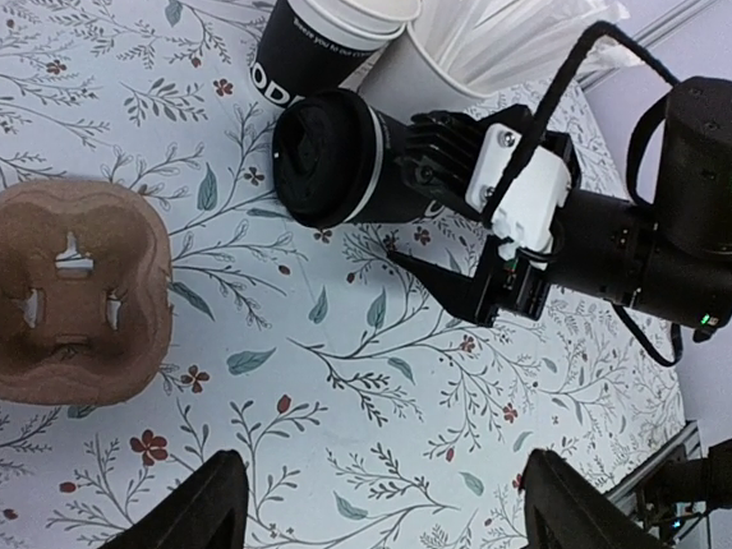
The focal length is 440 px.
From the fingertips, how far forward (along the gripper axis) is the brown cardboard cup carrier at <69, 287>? around 9.9 cm
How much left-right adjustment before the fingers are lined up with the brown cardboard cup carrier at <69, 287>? left 16.6 cm
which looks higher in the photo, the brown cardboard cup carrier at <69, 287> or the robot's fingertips the brown cardboard cup carrier at <69, 287>
